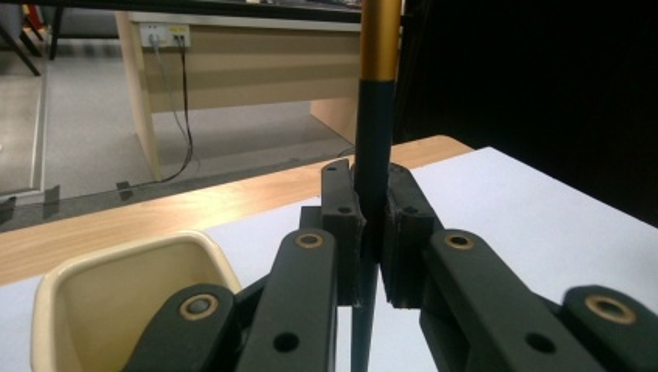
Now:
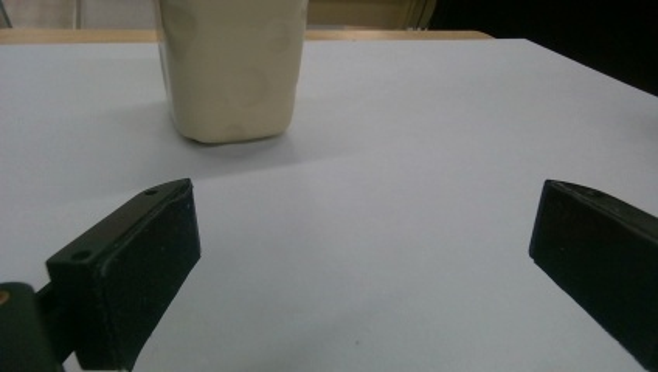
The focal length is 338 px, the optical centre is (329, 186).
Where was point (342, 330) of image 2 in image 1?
out of view
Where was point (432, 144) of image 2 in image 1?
out of view
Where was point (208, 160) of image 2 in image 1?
out of view
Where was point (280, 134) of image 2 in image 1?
out of view
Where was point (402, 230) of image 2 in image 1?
out of view
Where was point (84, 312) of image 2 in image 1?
on the gripper
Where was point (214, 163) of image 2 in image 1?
out of view
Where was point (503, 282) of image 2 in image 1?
out of view
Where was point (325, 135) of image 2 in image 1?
out of view
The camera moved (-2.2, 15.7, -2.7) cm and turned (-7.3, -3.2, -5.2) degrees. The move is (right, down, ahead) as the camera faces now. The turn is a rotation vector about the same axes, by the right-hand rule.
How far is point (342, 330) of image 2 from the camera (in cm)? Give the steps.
In image 1: out of view, so can't triangulate
Depth ≈ 15.1 cm
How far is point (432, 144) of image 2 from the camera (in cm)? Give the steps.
In image 1: out of view, so can't triangulate
Depth ≈ 28.8 cm
